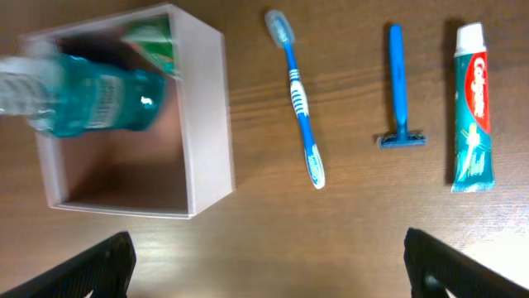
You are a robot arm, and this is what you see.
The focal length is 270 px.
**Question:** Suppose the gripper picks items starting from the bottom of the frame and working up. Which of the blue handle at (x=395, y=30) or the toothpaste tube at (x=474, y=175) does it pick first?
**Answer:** the toothpaste tube

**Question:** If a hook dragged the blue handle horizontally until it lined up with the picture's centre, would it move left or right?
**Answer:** left

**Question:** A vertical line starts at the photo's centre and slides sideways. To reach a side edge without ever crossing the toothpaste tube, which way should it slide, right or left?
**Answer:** left

